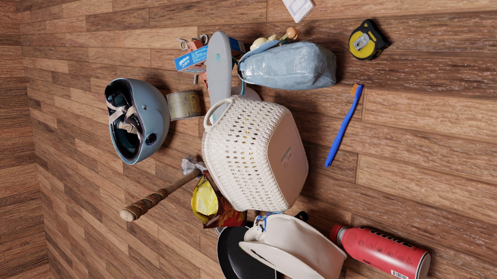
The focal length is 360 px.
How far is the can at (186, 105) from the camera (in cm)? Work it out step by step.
Opposite edges: (168, 107), (200, 101)
Real span across the view ≈ 9.0 cm
Span in the image = √((200 − 168)² + (107 − 101)²) = 33 px
Depth = focal length × real span ÷ span in the image = 360 × 9.0 ÷ 33 = 98.2 cm
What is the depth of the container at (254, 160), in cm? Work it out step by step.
Opposite edges: (242, 95), (242, 211)
Real span across the view ≈ 23.7 cm
Span in the image = 211 − 95 = 116 px
Depth = focal length × real span ÷ span in the image = 360 × 23.7 ÷ 116 = 73.6 cm
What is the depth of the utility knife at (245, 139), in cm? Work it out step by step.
Opposite edges: (243, 111), (247, 167)
Real span across the view ≈ 13.0 cm
Span in the image = √((247 − 243)² + (167 − 111)²) = 56 px
Depth = focal length × real span ÷ span in the image = 360 × 13.0 ÷ 56 = 83.6 cm
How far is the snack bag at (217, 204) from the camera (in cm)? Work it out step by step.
Opposite edges: (200, 178), (244, 226)
Real span across the view ≈ 14.7 cm
Span in the image = √((244 − 200)² + (226 − 178)²) = 65 px
Depth = focal length × real span ÷ span in the image = 360 × 14.7 ÷ 65 = 81.4 cm
